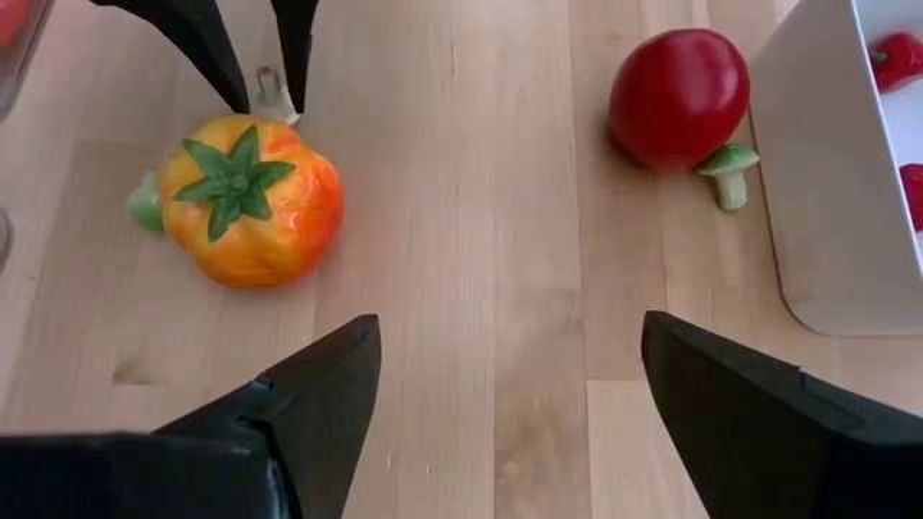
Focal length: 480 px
1. Which direction, right or left, takes the gripper closer to the white bin seen at (x=838, y=136)?
right
2. Is the orange pepper seen at (x=248, y=188) sitting left or right of the white bin seen at (x=838, y=136) in the photo?
left
